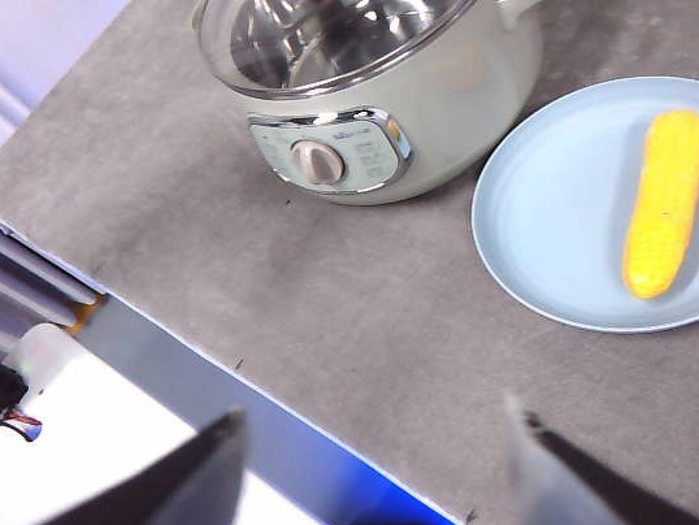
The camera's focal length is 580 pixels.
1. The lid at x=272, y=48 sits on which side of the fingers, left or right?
Left.
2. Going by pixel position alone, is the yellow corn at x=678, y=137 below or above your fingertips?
Above.
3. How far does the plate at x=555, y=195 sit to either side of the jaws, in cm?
13 cm right.
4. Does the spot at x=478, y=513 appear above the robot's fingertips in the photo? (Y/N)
N.
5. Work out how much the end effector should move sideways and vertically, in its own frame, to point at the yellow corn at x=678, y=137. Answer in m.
0.19 m right and 0.04 m up.
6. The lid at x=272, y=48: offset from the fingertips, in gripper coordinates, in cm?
9 cm left, 10 cm up and 40 cm forward.
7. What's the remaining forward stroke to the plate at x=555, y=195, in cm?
About 31 cm.
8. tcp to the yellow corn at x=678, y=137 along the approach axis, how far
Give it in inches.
About 11 in.
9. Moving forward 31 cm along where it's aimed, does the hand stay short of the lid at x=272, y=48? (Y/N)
Y.
